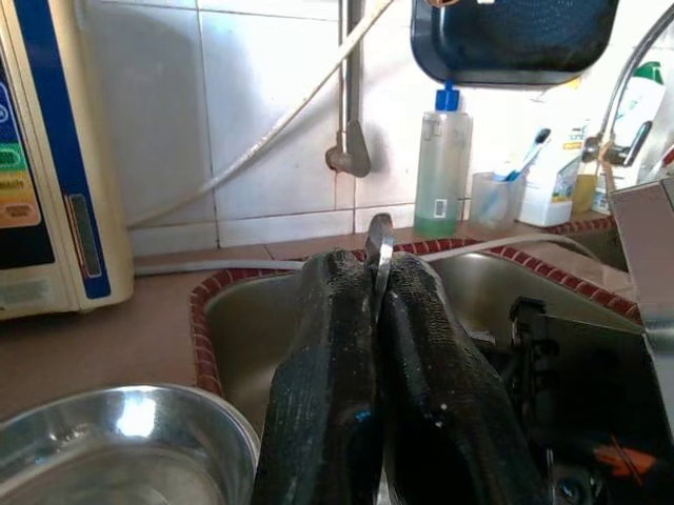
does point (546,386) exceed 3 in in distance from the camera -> yes
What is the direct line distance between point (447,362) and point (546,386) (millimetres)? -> 101
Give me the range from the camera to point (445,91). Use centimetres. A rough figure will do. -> 55
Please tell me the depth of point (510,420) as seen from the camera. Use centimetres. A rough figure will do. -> 6
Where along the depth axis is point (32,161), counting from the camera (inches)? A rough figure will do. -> 12
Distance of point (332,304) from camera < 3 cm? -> no
